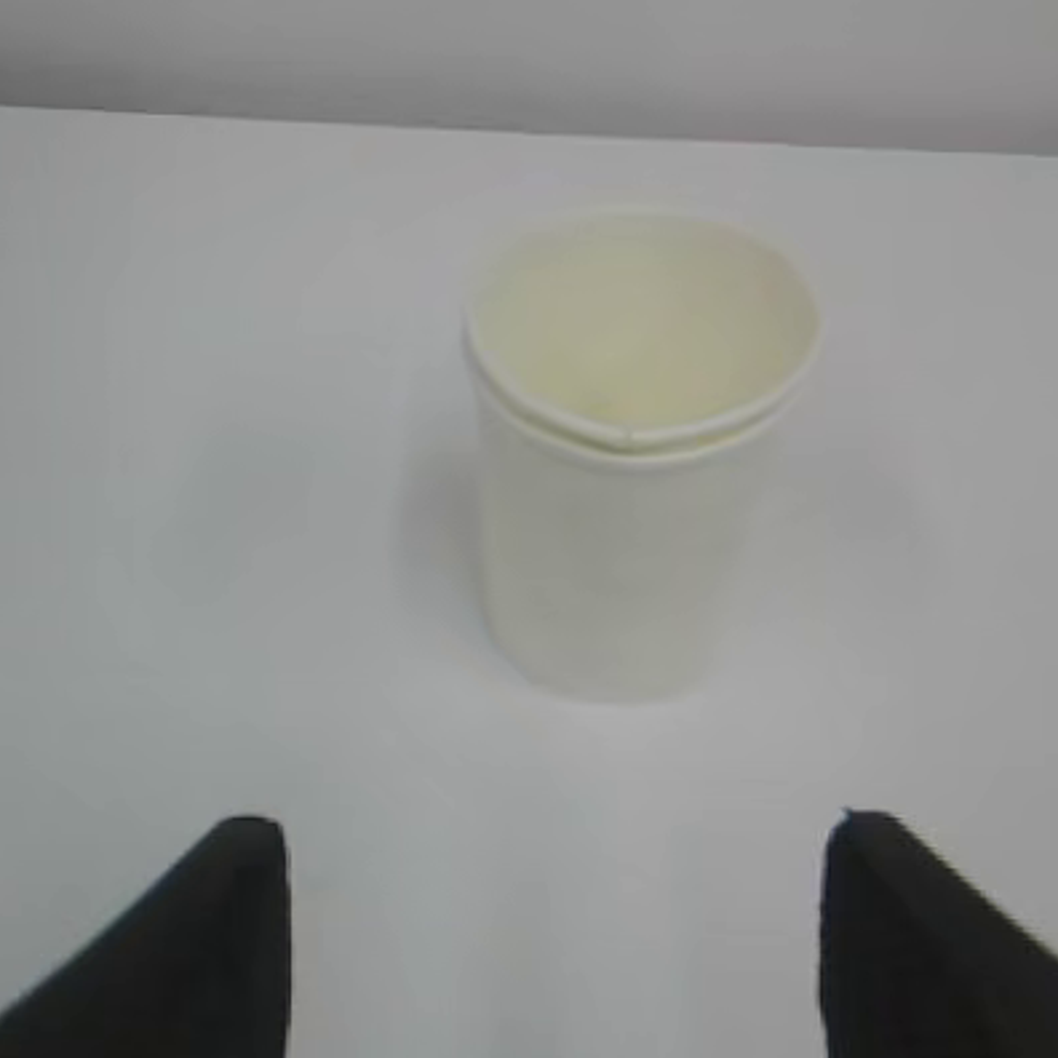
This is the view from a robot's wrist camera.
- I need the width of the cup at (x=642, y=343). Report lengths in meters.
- 0.056 meters
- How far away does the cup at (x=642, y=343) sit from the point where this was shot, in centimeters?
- 28.8 centimeters
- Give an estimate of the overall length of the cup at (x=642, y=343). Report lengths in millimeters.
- 102 millimeters
